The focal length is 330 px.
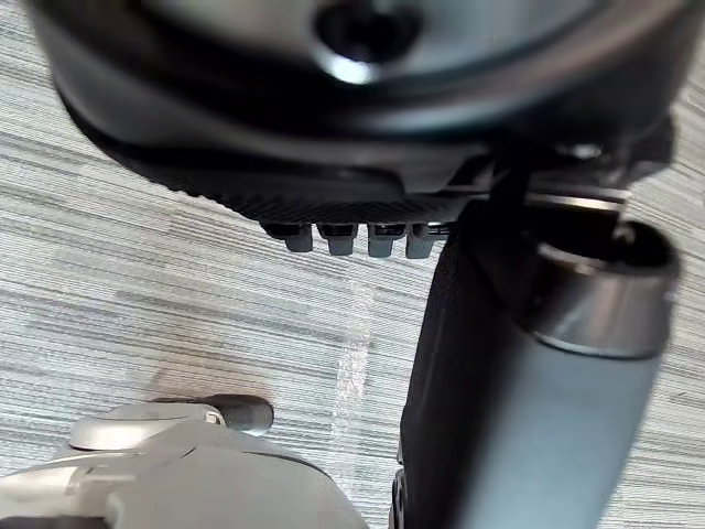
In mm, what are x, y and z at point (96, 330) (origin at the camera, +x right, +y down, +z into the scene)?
(-395, 70, 478)

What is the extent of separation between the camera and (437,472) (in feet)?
0.15

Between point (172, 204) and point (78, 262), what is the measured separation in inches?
6.09

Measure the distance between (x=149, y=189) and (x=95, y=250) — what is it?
0.400ft

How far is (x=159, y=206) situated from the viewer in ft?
1.71

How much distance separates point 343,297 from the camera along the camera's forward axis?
59.7 centimetres

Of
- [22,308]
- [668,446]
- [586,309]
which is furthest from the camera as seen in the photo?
[668,446]

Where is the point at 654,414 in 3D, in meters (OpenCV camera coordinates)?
(0.719, 0.331, 0.810)

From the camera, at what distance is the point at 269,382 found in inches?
21.23

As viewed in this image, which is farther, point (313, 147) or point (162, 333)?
point (162, 333)

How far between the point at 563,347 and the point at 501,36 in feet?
0.11

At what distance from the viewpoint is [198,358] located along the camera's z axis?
20.17 inches

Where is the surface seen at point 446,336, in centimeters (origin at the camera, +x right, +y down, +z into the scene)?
(1.1, 0.8, 4.6)

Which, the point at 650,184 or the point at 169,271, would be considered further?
the point at 650,184

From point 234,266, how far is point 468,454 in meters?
0.56

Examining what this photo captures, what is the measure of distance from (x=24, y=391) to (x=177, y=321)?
21.1cm

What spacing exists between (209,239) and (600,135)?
577 millimetres

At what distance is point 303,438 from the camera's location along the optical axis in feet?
1.79

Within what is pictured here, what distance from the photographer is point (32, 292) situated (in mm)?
461

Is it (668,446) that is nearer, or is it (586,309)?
(586,309)

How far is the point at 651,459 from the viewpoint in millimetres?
788

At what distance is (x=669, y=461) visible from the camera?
806 mm

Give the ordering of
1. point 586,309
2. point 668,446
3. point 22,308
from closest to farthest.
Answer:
point 586,309 → point 22,308 → point 668,446
